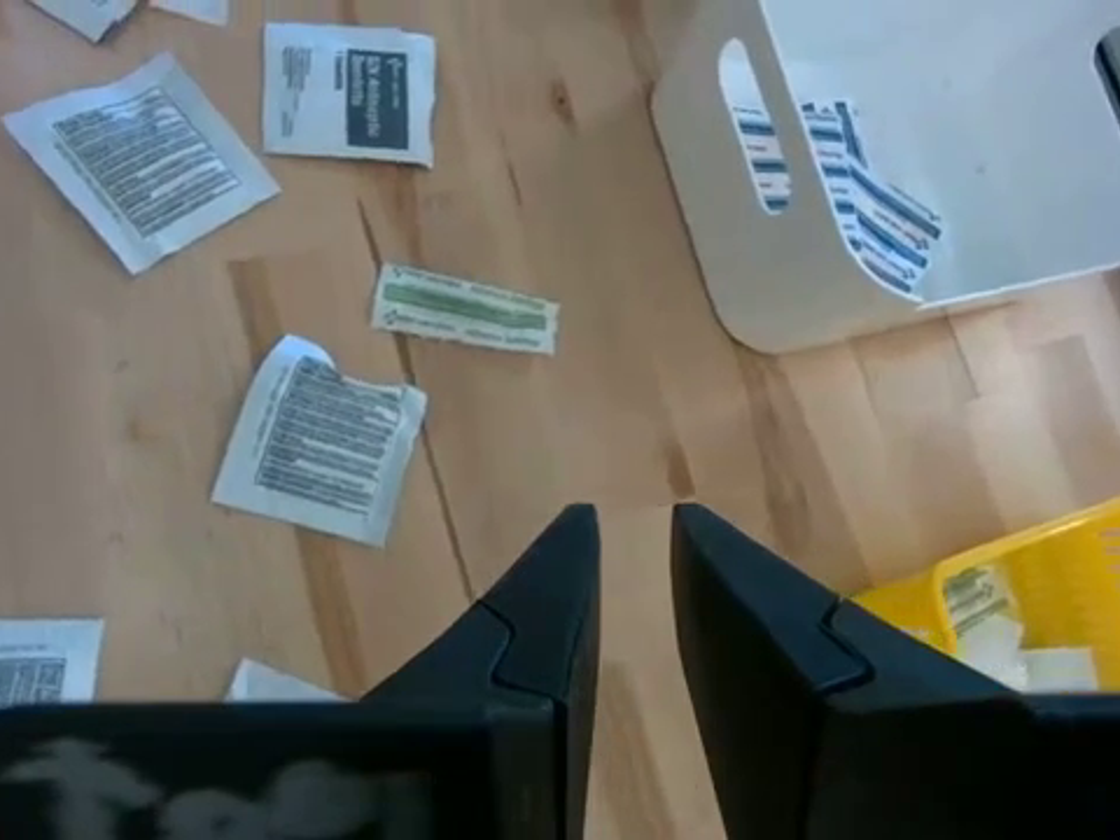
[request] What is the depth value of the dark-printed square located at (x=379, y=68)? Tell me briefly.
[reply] Roughly 10.2 in from the viewpoint.
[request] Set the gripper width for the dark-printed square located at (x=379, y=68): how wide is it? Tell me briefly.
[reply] That'd be about 0.8 in.
